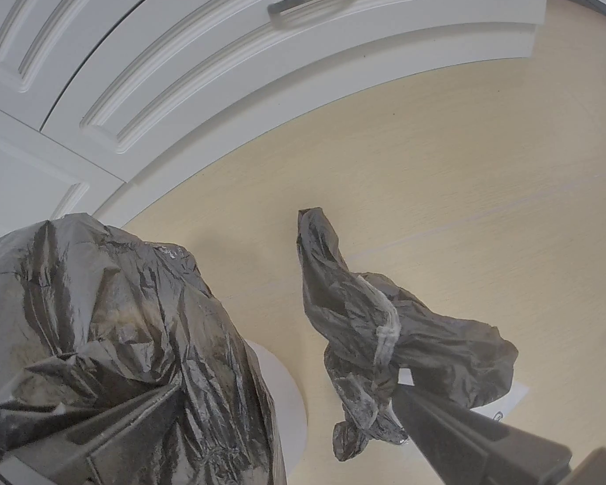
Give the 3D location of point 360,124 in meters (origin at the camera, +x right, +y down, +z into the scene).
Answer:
(0.083, -0.170, 0.312)

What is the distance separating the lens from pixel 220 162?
38.8cm

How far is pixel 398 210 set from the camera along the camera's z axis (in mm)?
248

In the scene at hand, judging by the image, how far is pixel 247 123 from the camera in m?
0.343

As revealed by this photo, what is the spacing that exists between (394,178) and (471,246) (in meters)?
0.115

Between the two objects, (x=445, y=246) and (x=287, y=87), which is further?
(x=287, y=87)

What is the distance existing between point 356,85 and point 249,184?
22.8cm

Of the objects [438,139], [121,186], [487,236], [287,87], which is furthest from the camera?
[121,186]

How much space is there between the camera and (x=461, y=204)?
0.225 m

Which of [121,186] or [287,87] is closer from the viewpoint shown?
[287,87]

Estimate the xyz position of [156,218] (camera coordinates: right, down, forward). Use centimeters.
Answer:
(-29.2, -5.5, 40.7)

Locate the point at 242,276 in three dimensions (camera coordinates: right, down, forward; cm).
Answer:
(-7.8, 4.3, 28.7)

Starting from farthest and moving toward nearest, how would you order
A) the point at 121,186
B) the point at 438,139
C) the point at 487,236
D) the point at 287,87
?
1. the point at 121,186
2. the point at 287,87
3. the point at 438,139
4. the point at 487,236

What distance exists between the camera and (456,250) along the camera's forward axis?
21.1 centimetres

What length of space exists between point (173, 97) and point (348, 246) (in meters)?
0.305

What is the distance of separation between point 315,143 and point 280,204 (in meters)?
0.107

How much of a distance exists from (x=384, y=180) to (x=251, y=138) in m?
0.237

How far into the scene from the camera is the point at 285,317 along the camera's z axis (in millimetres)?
248

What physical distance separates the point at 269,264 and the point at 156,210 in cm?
31.2

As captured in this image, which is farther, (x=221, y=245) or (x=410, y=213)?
(x=221, y=245)

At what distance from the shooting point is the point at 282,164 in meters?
0.333

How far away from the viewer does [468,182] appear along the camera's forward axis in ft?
0.757

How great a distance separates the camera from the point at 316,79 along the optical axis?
0.301 metres
